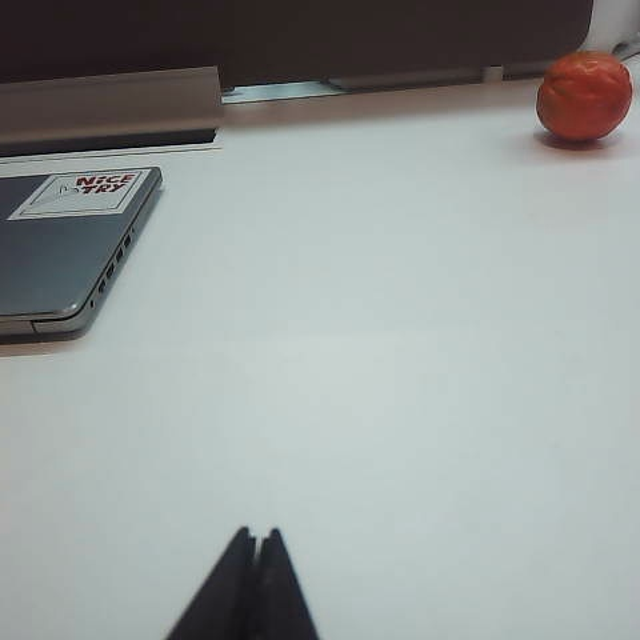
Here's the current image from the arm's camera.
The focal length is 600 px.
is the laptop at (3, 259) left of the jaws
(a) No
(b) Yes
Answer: (b) Yes
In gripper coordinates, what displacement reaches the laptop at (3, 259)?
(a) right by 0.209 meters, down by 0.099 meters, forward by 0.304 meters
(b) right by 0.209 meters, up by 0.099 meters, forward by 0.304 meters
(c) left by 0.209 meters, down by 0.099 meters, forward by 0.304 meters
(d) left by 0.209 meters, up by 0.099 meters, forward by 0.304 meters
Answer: (c) left by 0.209 meters, down by 0.099 meters, forward by 0.304 meters
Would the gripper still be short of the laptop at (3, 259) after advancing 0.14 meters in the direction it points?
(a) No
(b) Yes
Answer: (b) Yes
